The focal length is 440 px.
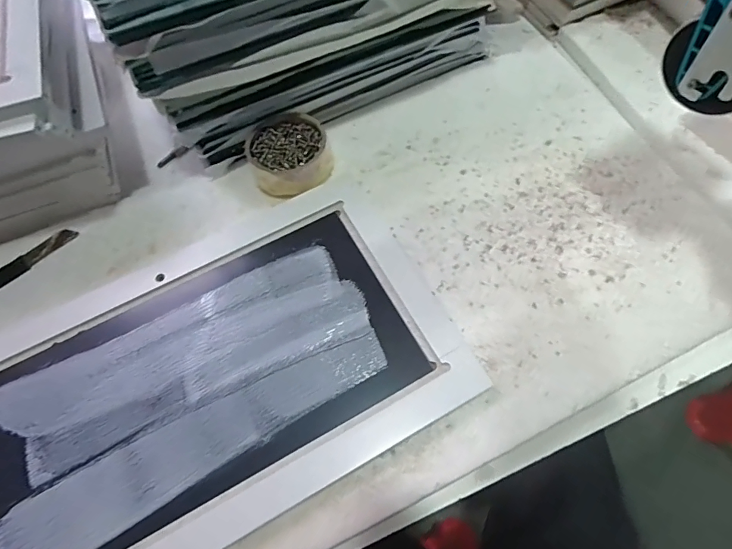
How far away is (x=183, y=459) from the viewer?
0.35 m

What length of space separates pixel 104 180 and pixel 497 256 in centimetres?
41.1

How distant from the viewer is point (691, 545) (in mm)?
1080

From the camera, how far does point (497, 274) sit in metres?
0.42

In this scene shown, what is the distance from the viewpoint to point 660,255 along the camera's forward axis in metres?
0.41

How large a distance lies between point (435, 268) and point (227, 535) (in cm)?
27.6

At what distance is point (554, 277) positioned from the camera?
0.41 metres

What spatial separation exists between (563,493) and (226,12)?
65.6cm

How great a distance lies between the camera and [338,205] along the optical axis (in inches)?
17.83

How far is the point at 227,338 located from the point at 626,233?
39.4 centimetres

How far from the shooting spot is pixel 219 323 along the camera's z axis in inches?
15.93

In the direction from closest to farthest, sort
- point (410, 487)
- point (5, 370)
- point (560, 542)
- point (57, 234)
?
point (410, 487) < point (5, 370) < point (57, 234) < point (560, 542)

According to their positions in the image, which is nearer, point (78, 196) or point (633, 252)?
point (633, 252)

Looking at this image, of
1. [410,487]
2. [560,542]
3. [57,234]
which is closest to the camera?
[410,487]

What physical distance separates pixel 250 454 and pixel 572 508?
0.43 meters

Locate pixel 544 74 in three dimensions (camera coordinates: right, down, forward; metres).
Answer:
(0.218, -0.244, 0.529)

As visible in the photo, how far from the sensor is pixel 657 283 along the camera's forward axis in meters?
0.40

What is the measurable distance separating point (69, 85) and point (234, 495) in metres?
0.40

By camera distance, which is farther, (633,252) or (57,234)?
(57,234)

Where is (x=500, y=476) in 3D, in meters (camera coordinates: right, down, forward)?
(0.110, 0.164, 0.354)

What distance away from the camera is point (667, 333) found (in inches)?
15.06

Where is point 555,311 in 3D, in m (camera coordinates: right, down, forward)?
(0.172, 0.034, 0.394)

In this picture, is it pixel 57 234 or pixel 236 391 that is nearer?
pixel 236 391
